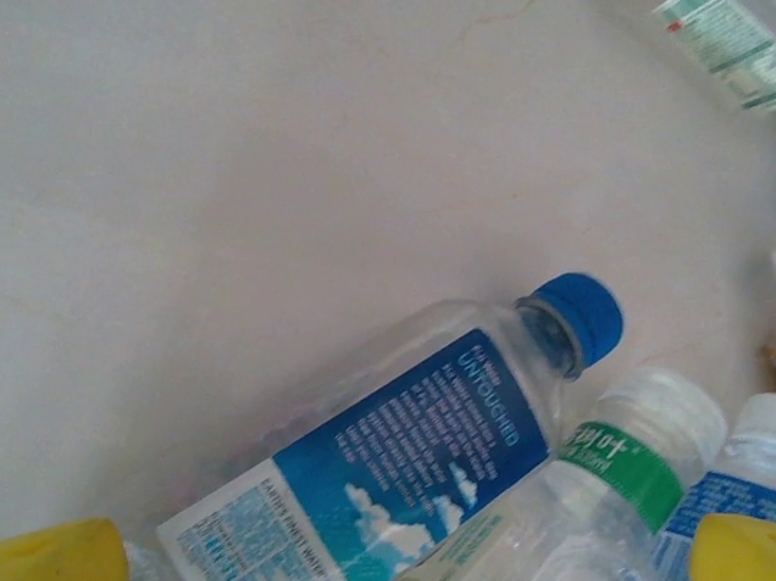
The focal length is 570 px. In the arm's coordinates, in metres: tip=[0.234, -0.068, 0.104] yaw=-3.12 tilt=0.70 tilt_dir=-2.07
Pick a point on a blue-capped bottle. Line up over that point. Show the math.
Blue-capped bottle: at (413, 433)
Going straight down, the gripper lands at: (344, 513)
Offset right in the image ~ 0.016 m
Offset up in the image ~ 0.018 m
Image right, in the arm's axes = (cos(yaw), sin(yaw)) = (cos(-3.12), sin(-3.12)) = (-1.000, -0.022)
Image up, in the arm's axes = (-sin(yaw), cos(yaw)) = (0.022, -1.000)
Move = offset right * image right + offset up * image up = 0.016 * (-1.000, -0.022) + 0.018 * (0.022, -1.000) = (-0.016, -0.018) m
New position = tip + move = (0.234, -0.068) + (-0.016, -0.018) = (0.218, -0.086) m
Length of the move = sqrt((-0.016)**2 + (-0.018)**2) = 0.024 m
Lined up already (within 0.02 m)? 0.024 >= 0.02, so no
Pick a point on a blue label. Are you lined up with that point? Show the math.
Blue label: at (385, 479)
Going straight down, the gripper lands at: (344, 513)
Offset right in the image ~ 0.009 m
Offset up in the image ~ 0.007 m
Image right, in the arm's axes = (cos(yaw), sin(yaw)) = (cos(-3.12), sin(-3.12)) = (-1.000, -0.022)
Image up, in the arm's axes = (-sin(yaw), cos(yaw)) = (0.022, -1.000)
Move = offset right * image right + offset up * image up = 0.009 * (-1.000, -0.022) + 0.007 * (0.022, -1.000) = (-0.009, -0.007) m
New position = tip + move = (0.234, -0.068) + (-0.009, -0.007) = (0.225, -0.075) m
Length of the move = sqrt((-0.009)**2 + (-0.007)**2) = 0.011 m
Lined up (within 0.02 m)? 0.011 < 0.02, so yes
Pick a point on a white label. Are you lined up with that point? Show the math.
White label: at (714, 28)
Going straight down, the gripper lands at: (344, 513)
Offset right in the image ~ 0.153 m
Offset up in the image ~ 0.171 m
Image right, in the arm's axes = (cos(yaw), sin(yaw)) = (cos(-3.12), sin(-3.12)) = (-1.000, -0.022)
Image up, in the arm's axes = (-sin(yaw), cos(yaw)) = (0.022, -1.000)
Move = offset right * image right + offset up * image up = 0.153 * (-1.000, -0.022) + 0.171 * (0.022, -1.000) = (-0.149, -0.174) m
New position = tip + move = (0.234, -0.068) + (-0.149, -0.174) = (0.085, -0.242) m
Length of the move = sqrt((-0.149)**2 + (-0.174)**2) = 0.229 m
Lined up (within 0.02 m)? 0.229 >= 0.02, so no
